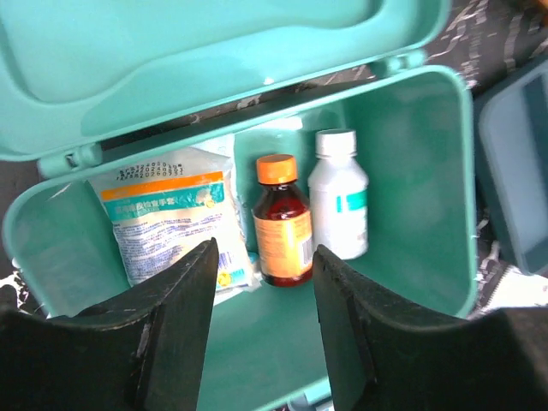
Operator: If a rail moved the gripper sideways until it reached the white packet located at [169, 201], would it carry the gripper right or left in the camera image?
[a] left
[b] right
Robot: a
Operator: After the orange cap located at [276, 169] and the white packet located at [169, 201] trade places, the white packet located at [169, 201] ends up on which side of where it started in the image, left or right?
[a] left
[b] right
Robot: b
